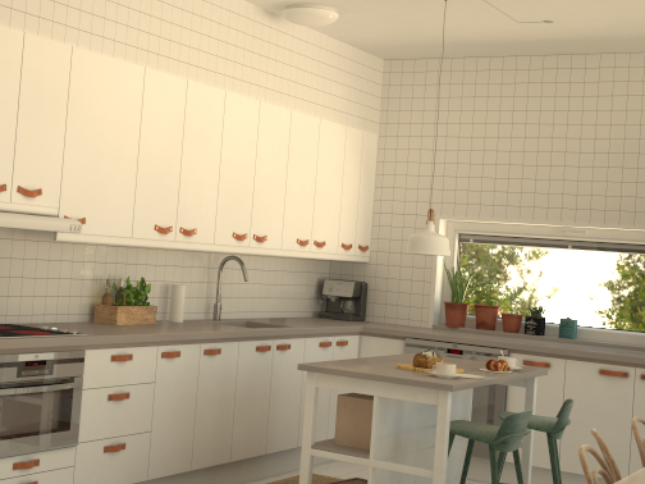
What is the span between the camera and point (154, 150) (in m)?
6.09

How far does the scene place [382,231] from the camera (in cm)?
854

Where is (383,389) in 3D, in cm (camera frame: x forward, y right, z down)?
(538, 28, 69)

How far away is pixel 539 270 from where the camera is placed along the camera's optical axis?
817 centimetres

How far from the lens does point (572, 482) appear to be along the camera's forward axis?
7.32 meters

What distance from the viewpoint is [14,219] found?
4.94m

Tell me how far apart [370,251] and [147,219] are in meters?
2.82

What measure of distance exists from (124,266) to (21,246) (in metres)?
0.88

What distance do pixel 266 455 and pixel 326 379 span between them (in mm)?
1692

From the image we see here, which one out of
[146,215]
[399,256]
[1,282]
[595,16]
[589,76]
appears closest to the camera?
[1,282]

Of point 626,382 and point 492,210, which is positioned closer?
point 626,382

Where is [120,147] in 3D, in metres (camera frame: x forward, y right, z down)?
(5.83, -1.05, -0.49)

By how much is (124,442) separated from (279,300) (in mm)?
2593

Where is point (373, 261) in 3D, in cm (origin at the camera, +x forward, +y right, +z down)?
(857, 37, 15)

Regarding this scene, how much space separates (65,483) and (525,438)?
2.54 metres

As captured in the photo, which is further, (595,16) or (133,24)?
(595,16)

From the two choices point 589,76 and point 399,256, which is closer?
point 589,76

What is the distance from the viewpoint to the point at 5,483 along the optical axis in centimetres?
490

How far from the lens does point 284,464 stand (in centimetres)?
724

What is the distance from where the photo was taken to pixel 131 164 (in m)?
5.91

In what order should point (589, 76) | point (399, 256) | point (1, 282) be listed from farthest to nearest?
point (399, 256) > point (589, 76) > point (1, 282)

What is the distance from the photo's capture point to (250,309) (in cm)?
772

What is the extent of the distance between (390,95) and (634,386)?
9.17 feet
